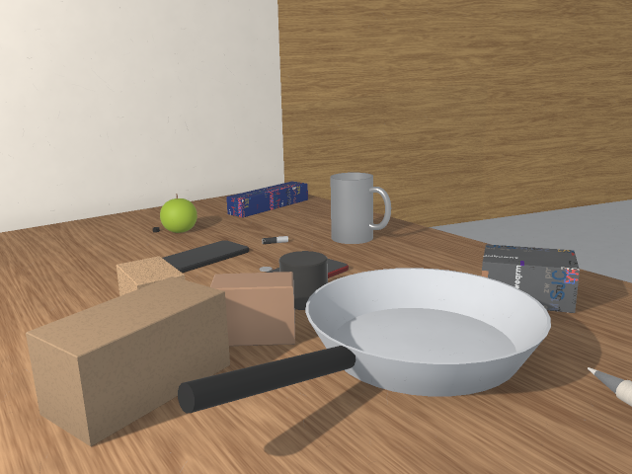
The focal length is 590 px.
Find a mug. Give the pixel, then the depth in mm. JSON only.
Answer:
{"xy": [355, 207], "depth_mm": 958}

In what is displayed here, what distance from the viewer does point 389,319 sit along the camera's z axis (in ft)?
2.22

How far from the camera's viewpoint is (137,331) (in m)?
0.48

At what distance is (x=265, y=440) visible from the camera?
1.534 ft

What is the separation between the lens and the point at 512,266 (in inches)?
27.67

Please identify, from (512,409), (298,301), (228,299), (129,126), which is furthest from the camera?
(129,126)

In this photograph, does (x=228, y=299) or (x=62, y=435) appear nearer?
(x=62, y=435)

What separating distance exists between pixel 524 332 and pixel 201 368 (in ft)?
1.07

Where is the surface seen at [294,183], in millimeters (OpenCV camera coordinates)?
(-47, -119, 1293)

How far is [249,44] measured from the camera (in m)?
1.32

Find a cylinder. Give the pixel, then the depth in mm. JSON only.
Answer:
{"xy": [305, 274], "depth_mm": 702}

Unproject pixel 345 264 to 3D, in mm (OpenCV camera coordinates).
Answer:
(42, 39, 853)

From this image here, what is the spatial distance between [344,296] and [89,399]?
32.0 centimetres

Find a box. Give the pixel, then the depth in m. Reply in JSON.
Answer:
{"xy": [127, 355], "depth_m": 0.477}

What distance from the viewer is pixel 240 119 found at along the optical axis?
134.7 cm

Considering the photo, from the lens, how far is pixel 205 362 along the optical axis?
0.56 m

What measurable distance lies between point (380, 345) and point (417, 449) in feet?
0.55

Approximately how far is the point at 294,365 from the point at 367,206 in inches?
20.75

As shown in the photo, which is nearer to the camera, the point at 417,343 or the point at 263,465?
the point at 263,465

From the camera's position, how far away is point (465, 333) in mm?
641
